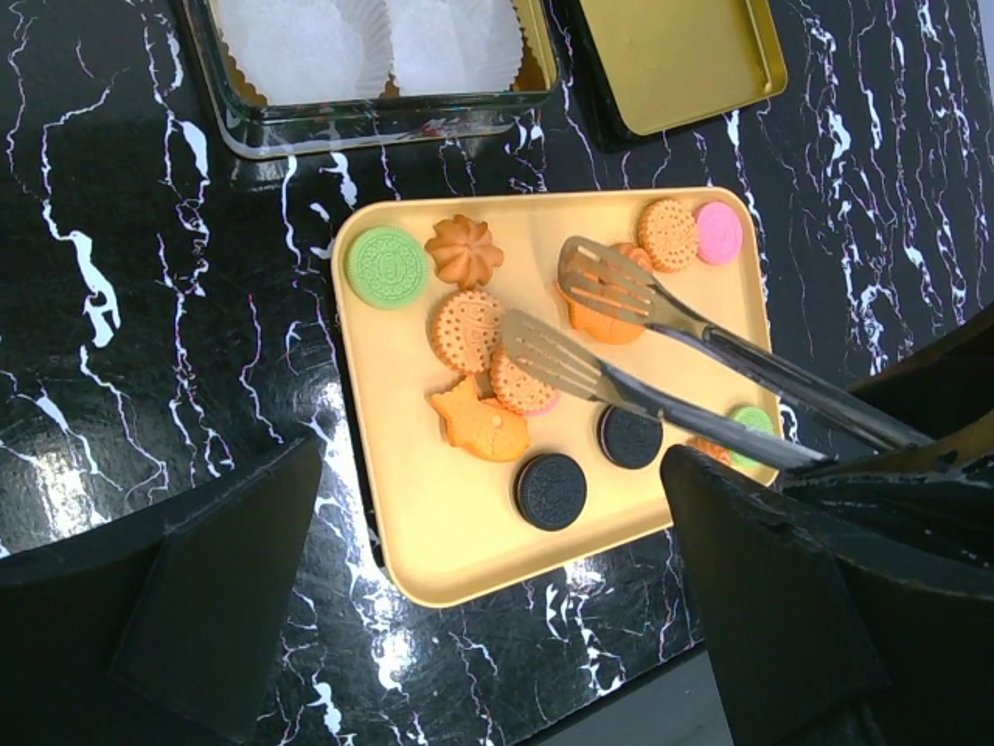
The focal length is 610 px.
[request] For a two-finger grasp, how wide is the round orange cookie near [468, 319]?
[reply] 40 mm
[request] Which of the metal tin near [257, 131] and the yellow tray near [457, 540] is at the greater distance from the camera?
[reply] the yellow tray
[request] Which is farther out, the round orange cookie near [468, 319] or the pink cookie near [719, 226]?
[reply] the pink cookie
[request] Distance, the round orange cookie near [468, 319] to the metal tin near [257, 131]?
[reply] 139 mm
